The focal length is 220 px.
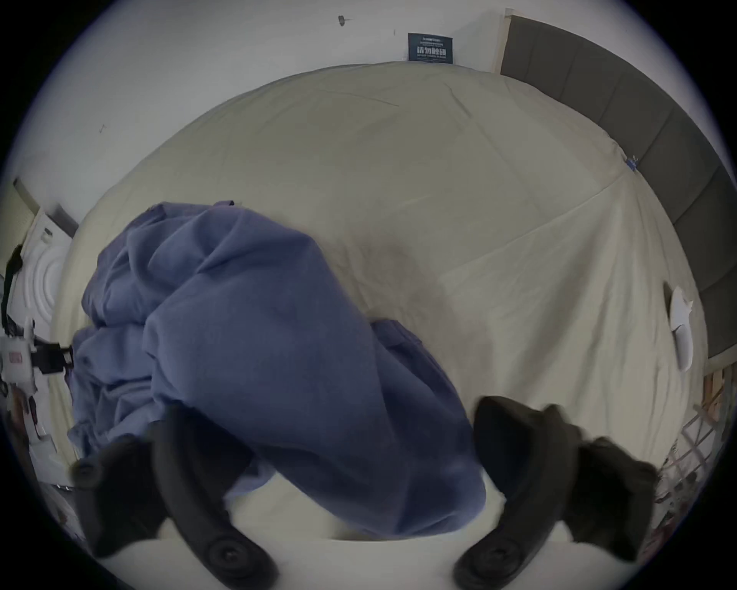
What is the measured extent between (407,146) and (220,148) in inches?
10.82

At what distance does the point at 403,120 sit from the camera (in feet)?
0.666

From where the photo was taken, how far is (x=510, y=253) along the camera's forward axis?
0.432 ft

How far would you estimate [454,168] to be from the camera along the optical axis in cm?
16.5

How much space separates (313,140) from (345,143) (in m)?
0.041

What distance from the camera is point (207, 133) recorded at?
278mm

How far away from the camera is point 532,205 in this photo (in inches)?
5.78

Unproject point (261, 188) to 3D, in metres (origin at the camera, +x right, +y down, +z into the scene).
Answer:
(-0.100, -0.099, 0.172)

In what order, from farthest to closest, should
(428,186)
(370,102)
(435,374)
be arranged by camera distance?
(370,102), (428,186), (435,374)

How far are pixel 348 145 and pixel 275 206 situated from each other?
100mm

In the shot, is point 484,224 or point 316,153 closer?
point 484,224

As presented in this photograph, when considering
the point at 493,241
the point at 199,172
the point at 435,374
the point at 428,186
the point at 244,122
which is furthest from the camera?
the point at 244,122

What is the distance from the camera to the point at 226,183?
0.606ft

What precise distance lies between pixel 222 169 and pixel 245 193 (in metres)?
0.088

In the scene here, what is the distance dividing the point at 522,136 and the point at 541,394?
304 millimetres

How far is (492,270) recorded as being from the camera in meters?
0.128

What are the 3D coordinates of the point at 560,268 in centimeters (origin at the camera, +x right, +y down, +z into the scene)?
(14.7, -2.1, 12.5)

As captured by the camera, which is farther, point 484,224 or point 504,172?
point 504,172

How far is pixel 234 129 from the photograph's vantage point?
0.825 feet

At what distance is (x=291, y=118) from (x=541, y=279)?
1.164ft

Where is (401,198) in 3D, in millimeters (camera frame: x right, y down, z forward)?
(25, -73, 153)

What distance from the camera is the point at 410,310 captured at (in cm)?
12.3

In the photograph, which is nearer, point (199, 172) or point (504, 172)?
point (504, 172)
